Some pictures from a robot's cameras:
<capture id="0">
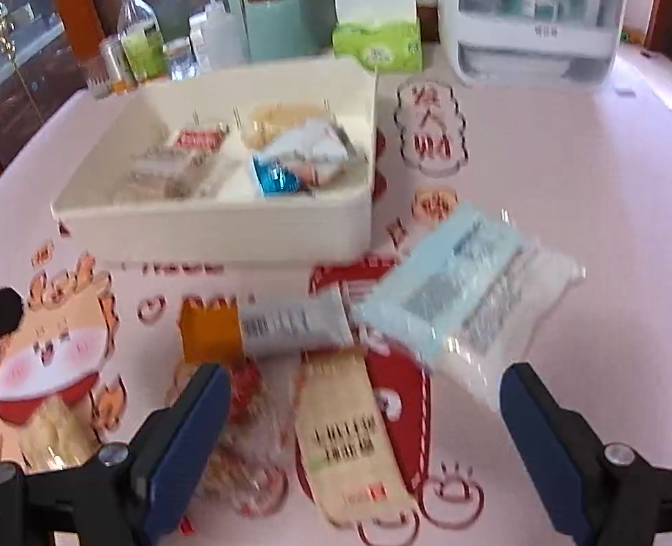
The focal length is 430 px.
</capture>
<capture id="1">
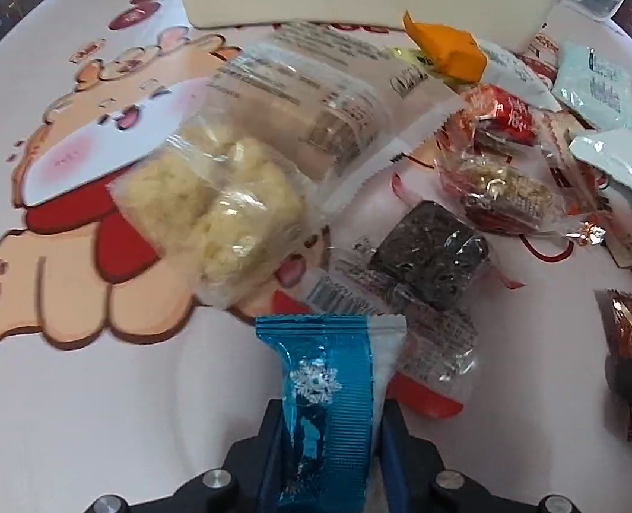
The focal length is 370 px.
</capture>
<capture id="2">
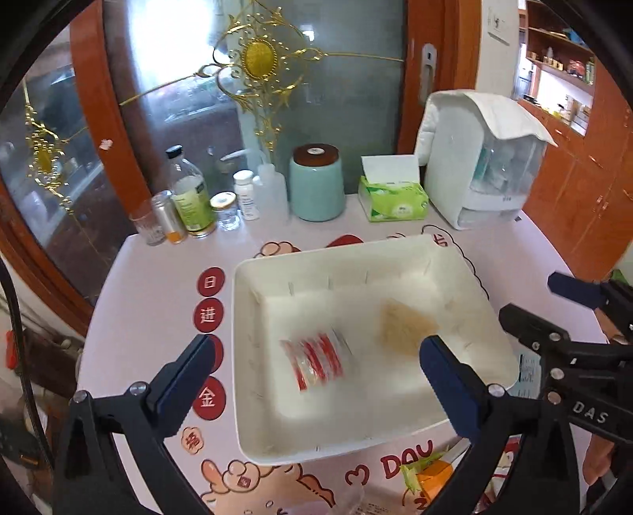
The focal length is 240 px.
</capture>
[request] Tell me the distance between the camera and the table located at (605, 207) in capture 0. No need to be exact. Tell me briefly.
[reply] Estimated at 372 mm.
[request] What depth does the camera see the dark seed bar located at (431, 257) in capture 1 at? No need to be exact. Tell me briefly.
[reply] The depth is 142 mm.
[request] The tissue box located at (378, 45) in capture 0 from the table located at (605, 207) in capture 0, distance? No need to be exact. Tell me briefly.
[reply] Best guess: 386 mm.
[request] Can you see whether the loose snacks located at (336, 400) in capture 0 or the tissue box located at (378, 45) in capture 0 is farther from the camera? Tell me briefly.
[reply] The tissue box is the more distant one.
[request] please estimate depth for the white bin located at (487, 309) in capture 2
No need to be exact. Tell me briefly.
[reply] Close to 253 mm.
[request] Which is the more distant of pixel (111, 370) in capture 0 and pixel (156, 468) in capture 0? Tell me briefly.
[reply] The more distant is pixel (111, 370) in capture 0.
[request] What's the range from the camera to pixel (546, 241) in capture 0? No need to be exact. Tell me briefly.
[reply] Looks like 358 mm.
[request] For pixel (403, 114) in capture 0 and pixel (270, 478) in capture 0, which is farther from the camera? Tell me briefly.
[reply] My answer is pixel (403, 114) in capture 0.
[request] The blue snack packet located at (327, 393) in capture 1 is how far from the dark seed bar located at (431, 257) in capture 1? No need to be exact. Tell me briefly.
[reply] Estimated: 72 mm.
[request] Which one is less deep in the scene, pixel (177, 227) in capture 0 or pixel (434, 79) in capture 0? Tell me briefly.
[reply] Pixel (177, 227) in capture 0 is the nearer one.
